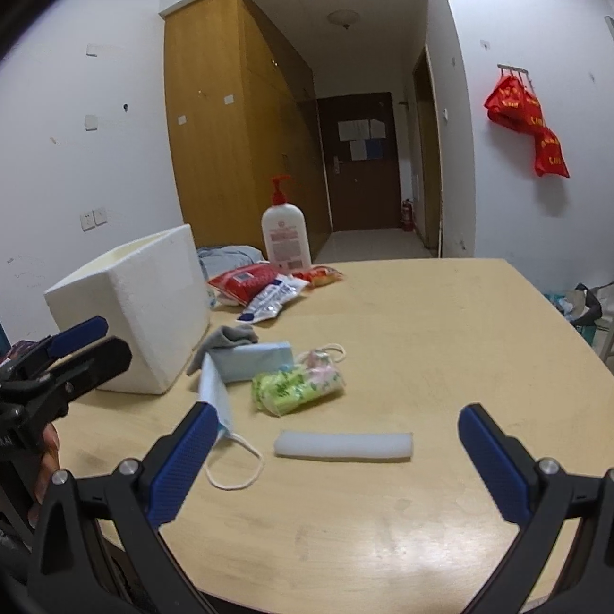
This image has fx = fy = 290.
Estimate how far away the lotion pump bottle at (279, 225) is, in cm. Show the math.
Real size: about 8.2 cm
Edges: (261, 228), (305, 221)
Apparent size = sqrt((305 - 261)^2 + (228 - 221)^2) = 45 px
Depth = focal length * real size / apparent size = 290 * 8.2 / 45 = 52.8 cm
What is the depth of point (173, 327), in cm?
31.8
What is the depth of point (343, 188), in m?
3.831
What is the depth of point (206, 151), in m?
1.464
